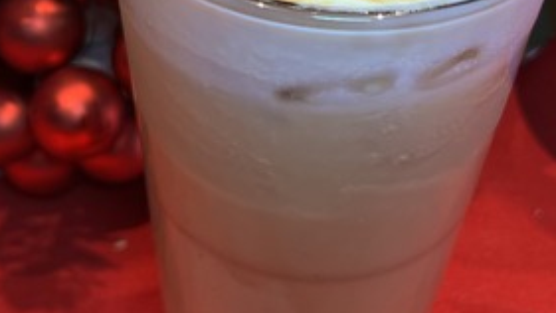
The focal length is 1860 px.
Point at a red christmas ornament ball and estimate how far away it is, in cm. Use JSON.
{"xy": [76, 111], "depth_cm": 44.1}
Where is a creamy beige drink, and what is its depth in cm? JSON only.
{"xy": [319, 66], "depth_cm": 34.2}
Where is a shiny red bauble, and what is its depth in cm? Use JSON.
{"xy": [38, 28], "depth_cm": 44.6}
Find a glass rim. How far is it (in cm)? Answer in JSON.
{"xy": [305, 6], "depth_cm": 33.3}
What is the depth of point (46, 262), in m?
0.455
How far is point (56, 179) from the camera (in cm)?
46.7
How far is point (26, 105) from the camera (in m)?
0.455
